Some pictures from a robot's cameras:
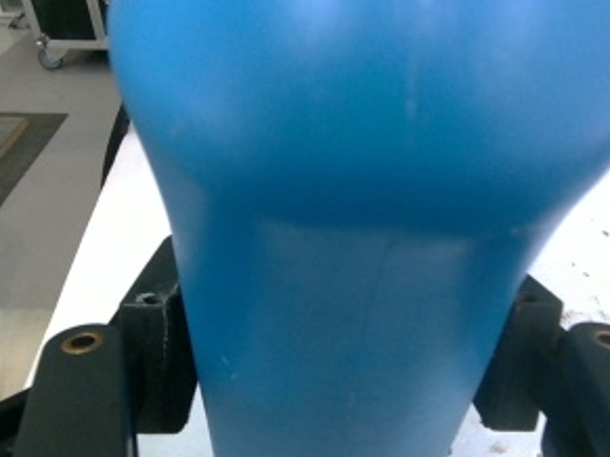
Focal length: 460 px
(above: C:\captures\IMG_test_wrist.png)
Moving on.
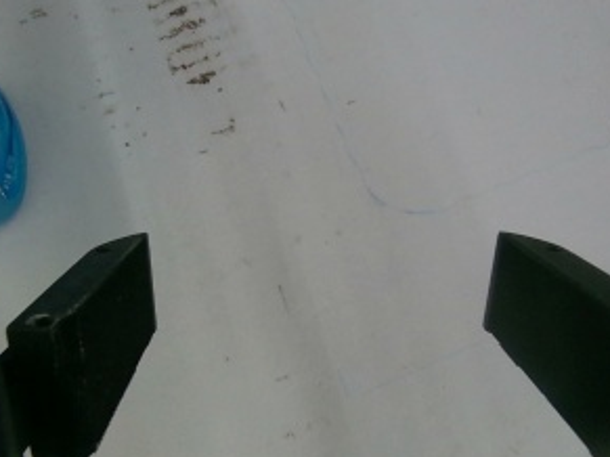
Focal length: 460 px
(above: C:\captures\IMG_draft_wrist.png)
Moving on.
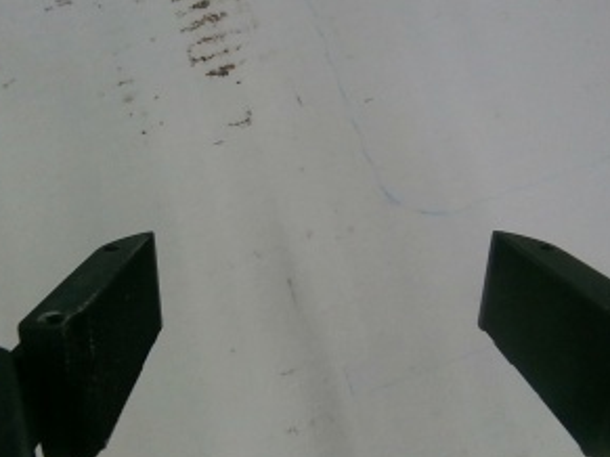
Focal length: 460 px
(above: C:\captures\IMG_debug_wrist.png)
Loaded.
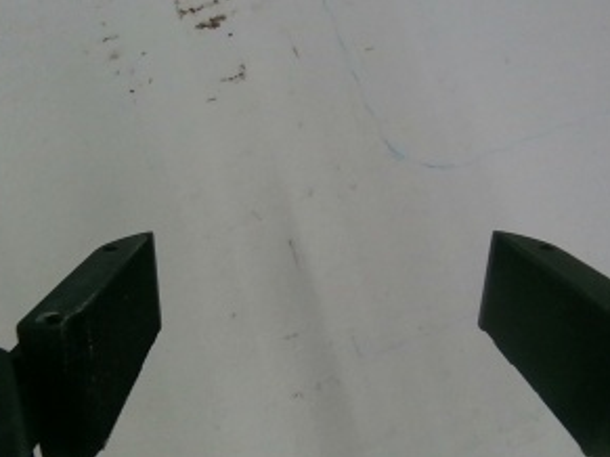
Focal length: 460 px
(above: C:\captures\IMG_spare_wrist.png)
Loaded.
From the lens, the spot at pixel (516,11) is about 10 in away.
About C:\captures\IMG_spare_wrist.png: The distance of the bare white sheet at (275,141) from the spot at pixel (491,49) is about 5 in.
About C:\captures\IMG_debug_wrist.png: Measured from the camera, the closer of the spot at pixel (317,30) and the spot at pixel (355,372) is the spot at pixel (355,372).
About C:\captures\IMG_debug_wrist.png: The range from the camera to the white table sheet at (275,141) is 10 in.
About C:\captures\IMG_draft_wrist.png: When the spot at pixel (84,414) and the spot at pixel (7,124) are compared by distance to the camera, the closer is the spot at pixel (84,414).
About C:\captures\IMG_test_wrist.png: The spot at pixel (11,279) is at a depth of 40 in.
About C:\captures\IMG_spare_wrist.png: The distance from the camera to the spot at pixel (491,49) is 10 in.
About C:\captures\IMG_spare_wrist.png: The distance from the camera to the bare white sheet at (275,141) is 9 in.
